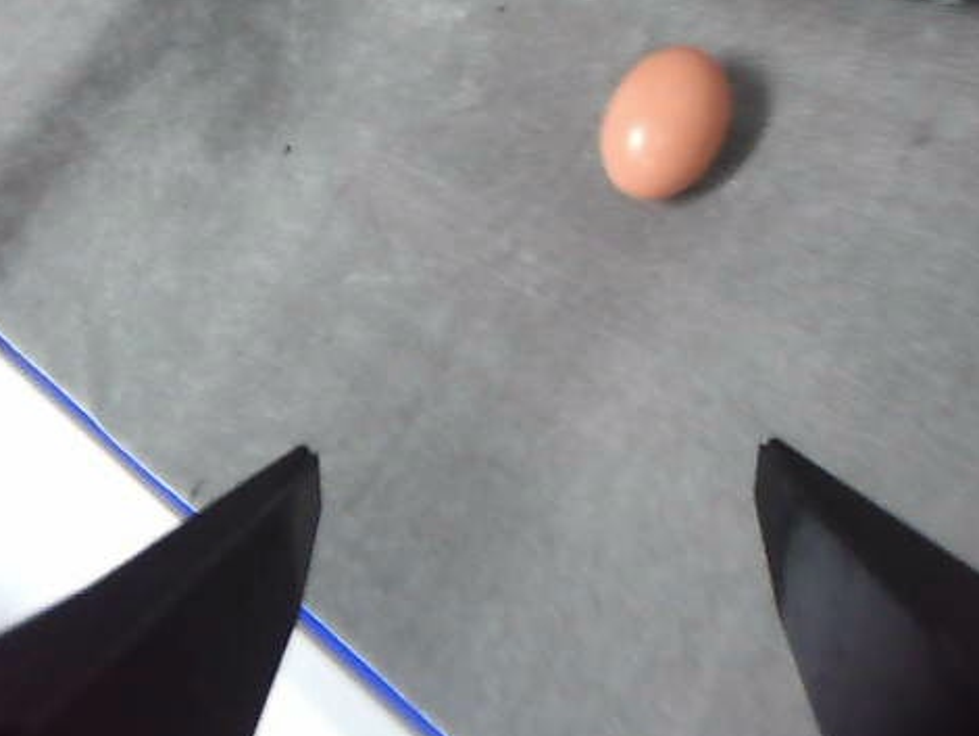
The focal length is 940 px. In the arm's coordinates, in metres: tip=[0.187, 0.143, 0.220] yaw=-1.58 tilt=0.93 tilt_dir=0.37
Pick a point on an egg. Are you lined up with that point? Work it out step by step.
Egg: pixel (671, 109)
Spot straight below the gripper: (828, 616)
Error right in the image ≈ -0.024 m
Error up in the image ≈ 0.162 m
Image right, in the arm's axes = (cos(yaw), sin(yaw)) = (cos(-1.58), sin(-1.58)) = (-0.009, -1.000)
Image up, in the arm's axes = (-sin(yaw), cos(yaw)) = (1.000, -0.009)
Move = error right * image right + error up * image up = -0.024 * (-0.009, -1.000) + 0.162 * (1.000, -0.009) = (0.162, 0.023) m
Target = tip + move = (0.187, 0.143) + (0.162, 0.023) = (0.349, 0.166) m
Length of the move = sqrt(0.162^2 + 0.023^2) = 0.164 m
Lined up (within 0.02 m)? 0.164 >= 0.02, so no
